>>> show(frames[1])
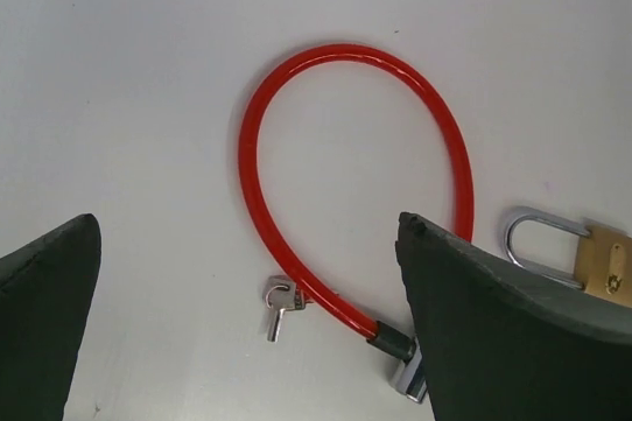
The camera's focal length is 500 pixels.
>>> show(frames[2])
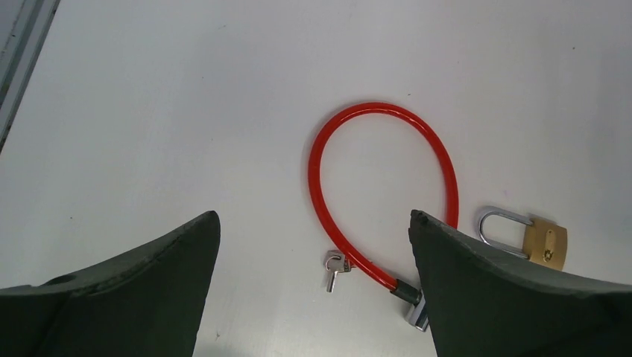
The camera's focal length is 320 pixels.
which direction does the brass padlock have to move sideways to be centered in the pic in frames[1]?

Left

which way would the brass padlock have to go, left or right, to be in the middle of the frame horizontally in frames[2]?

Left

